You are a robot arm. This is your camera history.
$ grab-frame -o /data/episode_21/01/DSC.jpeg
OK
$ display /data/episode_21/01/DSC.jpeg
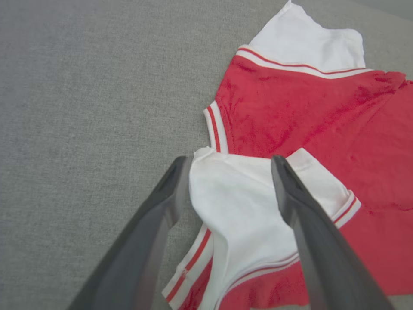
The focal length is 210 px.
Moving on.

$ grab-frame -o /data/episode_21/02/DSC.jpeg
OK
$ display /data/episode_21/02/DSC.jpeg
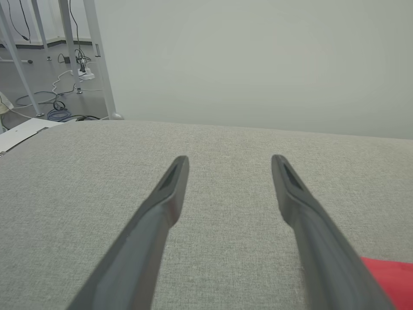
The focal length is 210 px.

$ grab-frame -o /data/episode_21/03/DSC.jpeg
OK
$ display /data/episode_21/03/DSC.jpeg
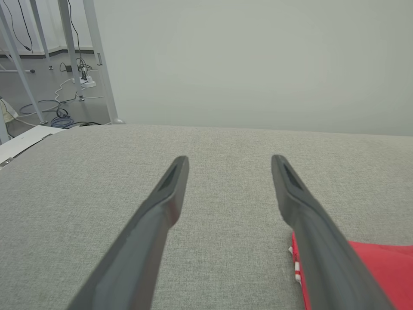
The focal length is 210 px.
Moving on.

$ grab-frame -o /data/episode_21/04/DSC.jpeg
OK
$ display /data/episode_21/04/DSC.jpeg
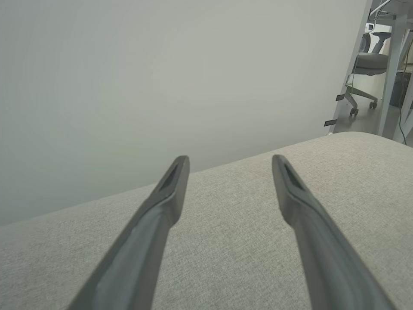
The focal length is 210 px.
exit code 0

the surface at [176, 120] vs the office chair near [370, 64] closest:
the surface at [176, 120]
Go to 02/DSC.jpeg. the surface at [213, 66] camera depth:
58.1 centimetres
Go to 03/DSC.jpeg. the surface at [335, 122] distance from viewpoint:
66.8 centimetres
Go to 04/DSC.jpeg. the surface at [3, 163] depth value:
40.6 centimetres
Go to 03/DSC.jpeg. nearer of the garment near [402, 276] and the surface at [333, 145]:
the garment near [402, 276]
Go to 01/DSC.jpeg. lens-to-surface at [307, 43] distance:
23.9 centimetres
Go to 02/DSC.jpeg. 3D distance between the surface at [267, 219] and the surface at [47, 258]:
23.0 centimetres
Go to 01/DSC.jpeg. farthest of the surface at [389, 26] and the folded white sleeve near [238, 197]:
the surface at [389, 26]
